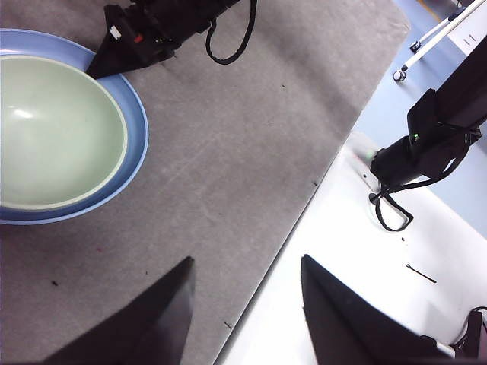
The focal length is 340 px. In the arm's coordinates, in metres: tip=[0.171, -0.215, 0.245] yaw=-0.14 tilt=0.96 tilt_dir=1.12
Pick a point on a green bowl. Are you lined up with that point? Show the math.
Green bowl: pixel (63, 137)
Going straight down, the gripper lands at: (149, 340)
Error right in the image ≈ -0.110 m
Error up in the image ≈ 0.176 m
Image right, in the arm's axes = (cos(yaw), sin(yaw)) = (cos(-0.14), sin(-0.14)) = (0.990, -0.140)
Image up, in the arm's axes = (-sin(yaw), cos(yaw)) = (0.140, 0.990)
Move = error right × image right + error up × image up = -0.110 × (0.990, -0.140) + 0.176 × (0.140, 0.990) = (-0.084, 0.190) m
Goal = tip + move = (0.171, -0.215) + (-0.084, 0.190) = (0.087, -0.025) m
Distance to move = √((-0.084)² + 0.190²) = 0.208 m
Lined up (within 0.02 m)? 0.208 ≥ 0.02, so no
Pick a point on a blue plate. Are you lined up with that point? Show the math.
Blue plate: pixel (16, 41)
Going straight down, the gripper lands at: (149, 340)
Error right in the image ≈ -0.168 m
Error up in the image ≈ 0.249 m
Image right, in the arm's axes = (cos(yaw), sin(yaw)) = (cos(-0.14), sin(-0.14)) = (0.990, -0.140)
Image up, in the arm's axes = (-sin(yaw), cos(yaw)) = (0.140, 0.990)
Move = error right × image right + error up × image up = -0.168 × (0.990, -0.140) + 0.249 × (0.140, 0.990) = (-0.131, 0.270) m
Goal = tip + move = (0.171, -0.215) + (-0.131, 0.270) = (0.040, 0.055) m
Distance to move = √((-0.131)² + 0.270²) = 0.300 m
Lined up (within 0.02 m)? 0.300 ≥ 0.02, so no
